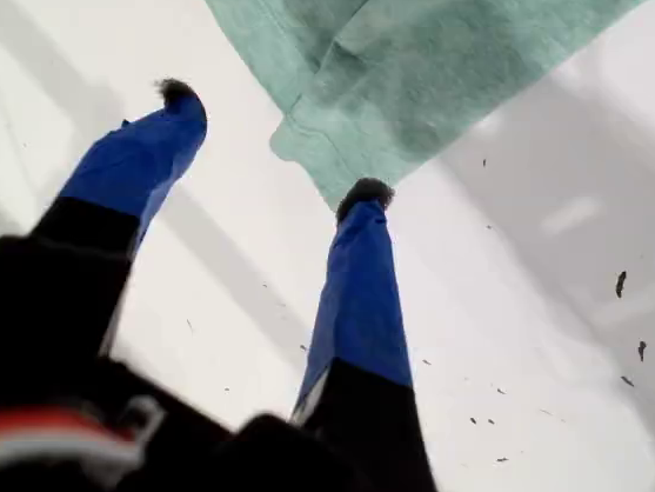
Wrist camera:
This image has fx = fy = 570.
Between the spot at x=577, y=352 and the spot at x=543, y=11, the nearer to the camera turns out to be the spot at x=543, y=11.
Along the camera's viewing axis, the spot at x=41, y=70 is 303 mm out.
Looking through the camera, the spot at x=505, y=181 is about 211 mm away.
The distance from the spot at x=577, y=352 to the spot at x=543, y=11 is 135 mm.
